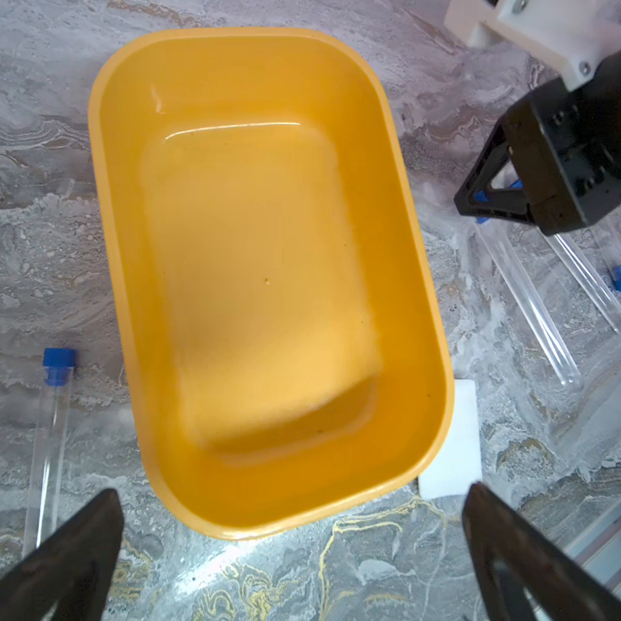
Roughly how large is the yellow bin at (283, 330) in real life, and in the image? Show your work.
Real size ≈ 24.3 cm
Edge pixels: (228, 28), (314, 520)
Size in the image = sqrt((314 - 228)^2 + (520 - 28)^2) = 499 px
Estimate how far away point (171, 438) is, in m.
0.191
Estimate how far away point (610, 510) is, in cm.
28.2
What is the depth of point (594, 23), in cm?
16.8
